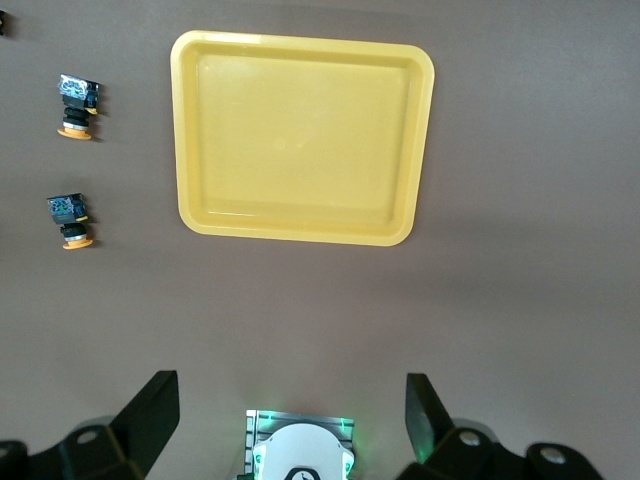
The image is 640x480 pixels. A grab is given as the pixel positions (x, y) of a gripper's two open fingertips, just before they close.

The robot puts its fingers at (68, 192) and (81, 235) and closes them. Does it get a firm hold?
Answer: No

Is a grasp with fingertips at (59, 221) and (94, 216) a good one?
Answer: Yes

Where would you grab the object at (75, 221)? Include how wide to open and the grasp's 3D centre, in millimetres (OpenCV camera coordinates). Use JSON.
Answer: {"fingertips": [[52, 194], [87, 247]], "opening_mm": 90, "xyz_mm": [-381, -30, 579]}

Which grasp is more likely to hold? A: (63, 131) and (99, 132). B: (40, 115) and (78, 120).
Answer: A

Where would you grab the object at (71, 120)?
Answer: [[77, 72], [88, 141]]

